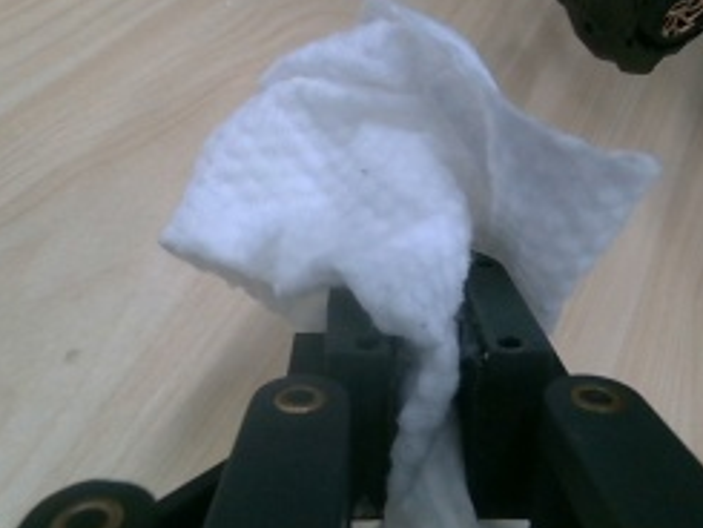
Camera-to-crumpled white wipe seen at (391, 205) range (meters)? 0.089m.
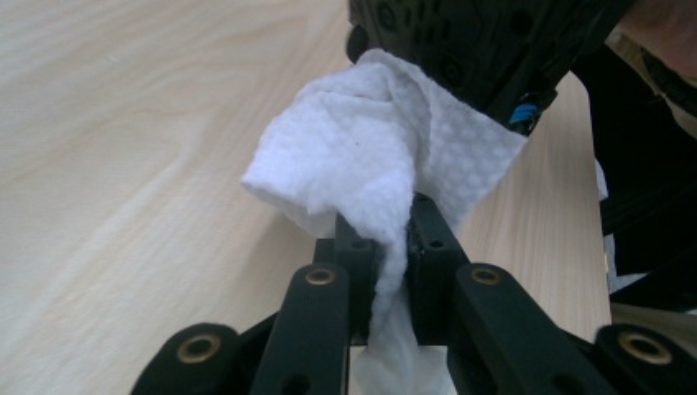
Camera-to-white wipe seen at (370, 155) range (meters)? 0.092m.
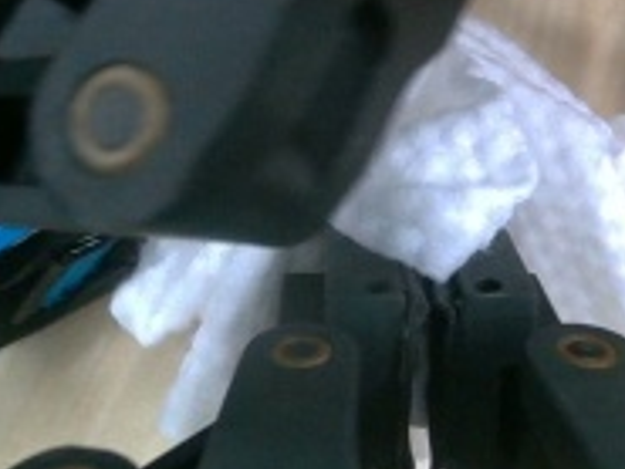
Camera-to-spot at (494, 403) range (meters)? 0.074m.
